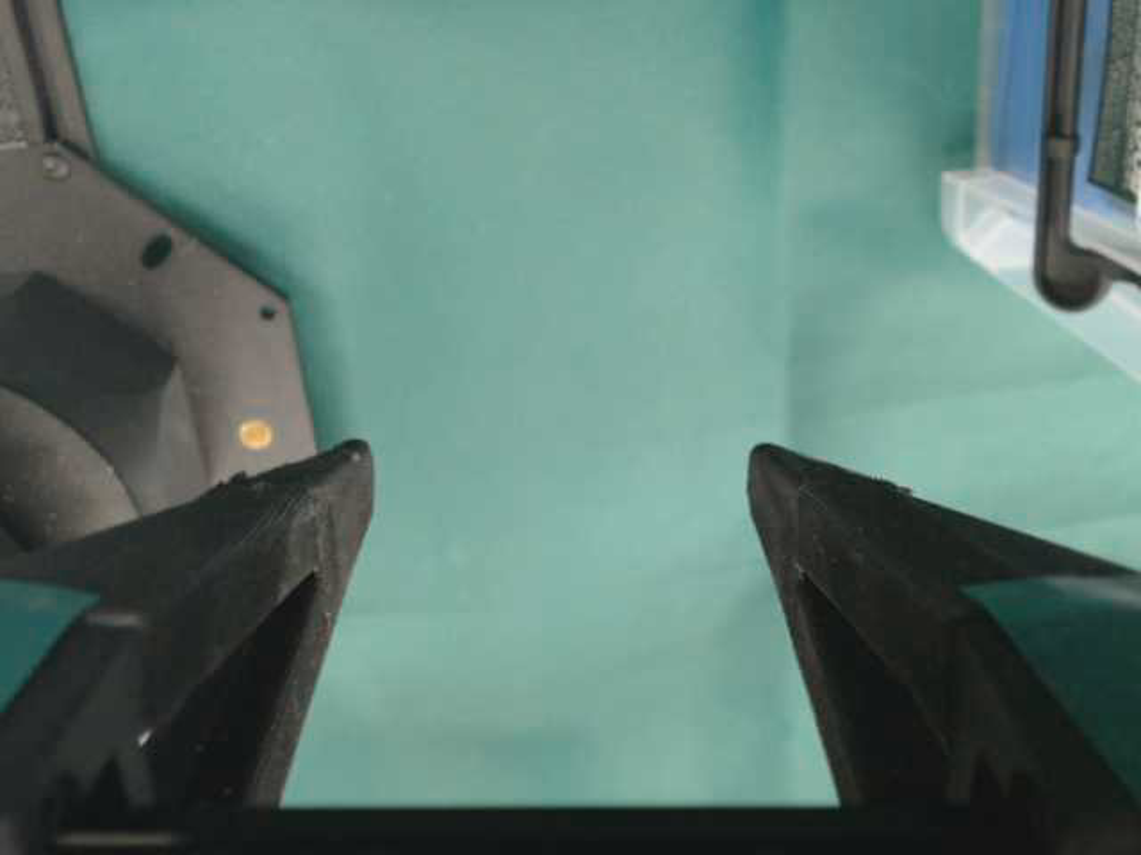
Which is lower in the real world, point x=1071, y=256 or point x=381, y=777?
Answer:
Point x=381, y=777.
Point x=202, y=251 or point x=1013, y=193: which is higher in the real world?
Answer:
Point x=1013, y=193.
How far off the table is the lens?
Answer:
About 15.9 in.
